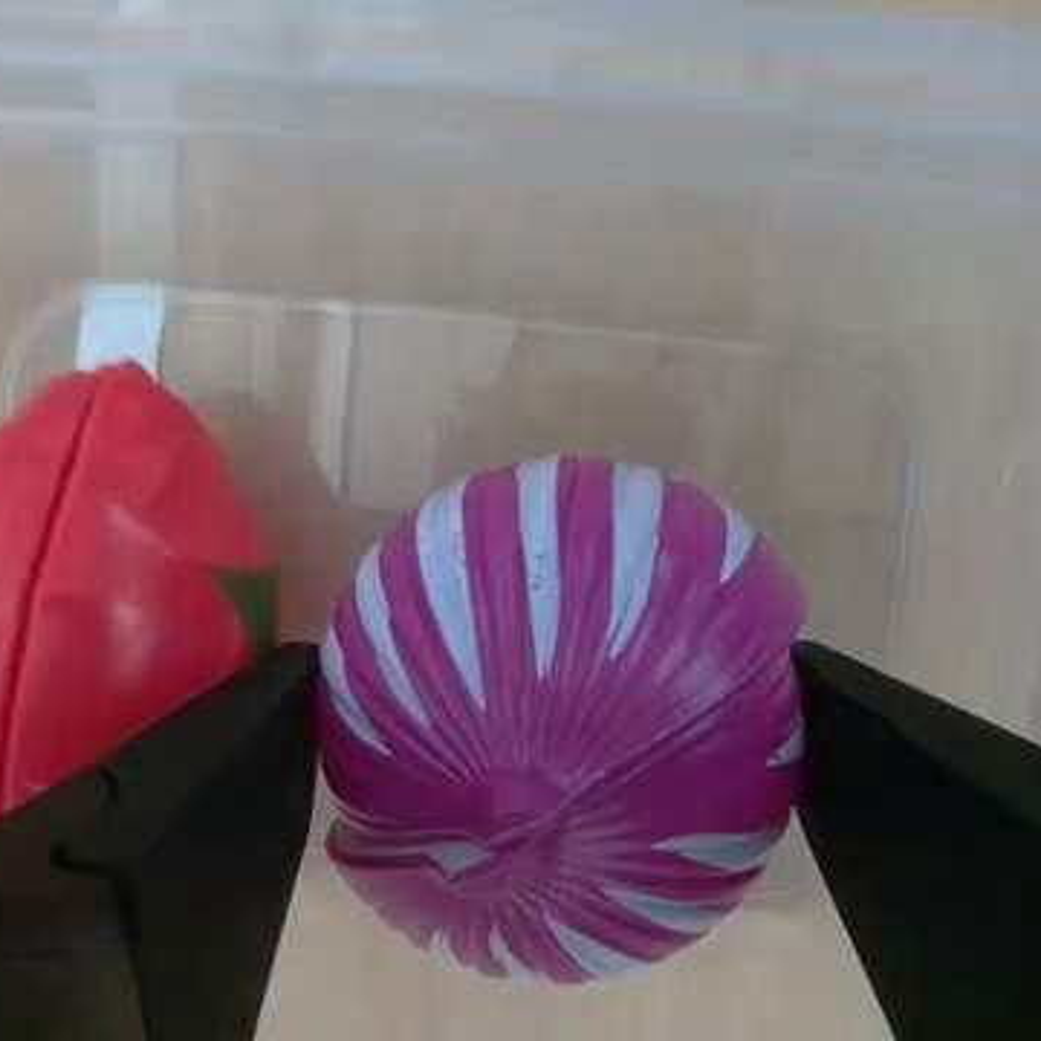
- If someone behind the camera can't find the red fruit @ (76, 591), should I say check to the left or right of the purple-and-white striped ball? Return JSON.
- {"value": "left"}
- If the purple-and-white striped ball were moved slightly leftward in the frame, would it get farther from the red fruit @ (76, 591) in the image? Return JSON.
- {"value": "no"}
